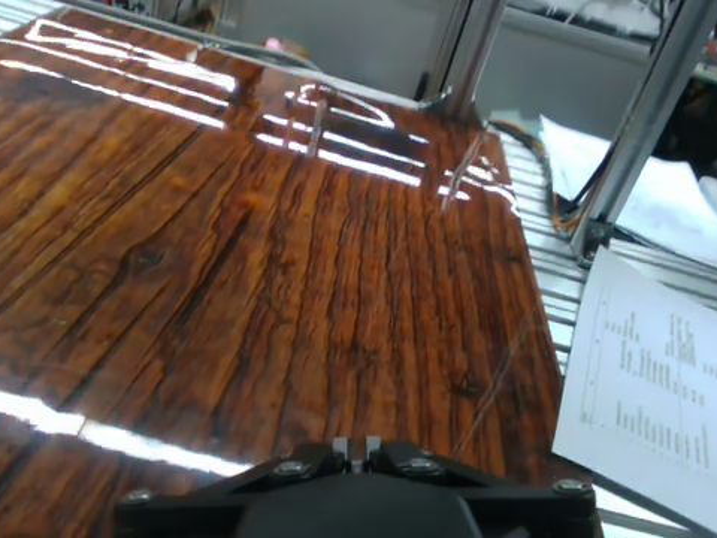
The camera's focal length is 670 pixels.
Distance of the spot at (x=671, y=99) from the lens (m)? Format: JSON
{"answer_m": 0.620}
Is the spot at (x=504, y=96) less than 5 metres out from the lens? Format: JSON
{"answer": true}
